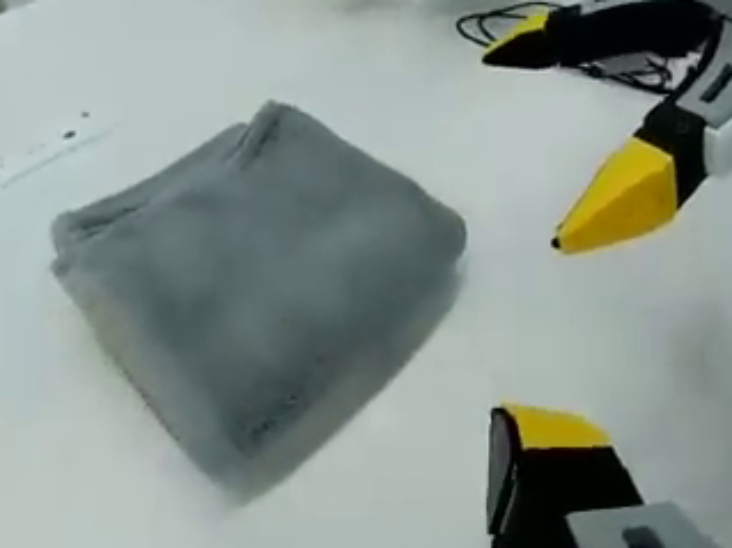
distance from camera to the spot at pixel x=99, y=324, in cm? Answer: 20.8
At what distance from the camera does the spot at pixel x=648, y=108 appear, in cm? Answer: 47.0
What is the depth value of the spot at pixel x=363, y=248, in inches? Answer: 9.8
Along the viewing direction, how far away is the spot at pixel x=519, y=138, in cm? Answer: 39.7
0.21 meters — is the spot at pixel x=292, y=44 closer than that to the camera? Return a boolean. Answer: false
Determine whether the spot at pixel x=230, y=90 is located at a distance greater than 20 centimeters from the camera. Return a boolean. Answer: true
